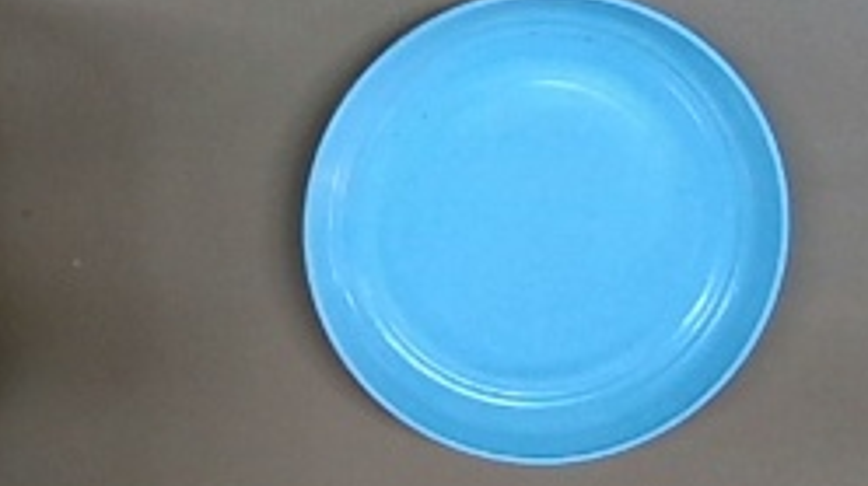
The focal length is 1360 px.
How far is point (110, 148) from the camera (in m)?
0.570
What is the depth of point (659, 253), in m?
0.571
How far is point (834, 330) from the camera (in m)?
0.585
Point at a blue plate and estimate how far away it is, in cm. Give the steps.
Pixel: (551, 180)
Edge pixels: (306, 227), (789, 227)
Span in pixels = 789 - 306 = 483 px
Actual span ≈ 19.9 cm
Depth = focal length * actual span / span in pixels = 1360 * 19.9 / 483 = 56.0 cm
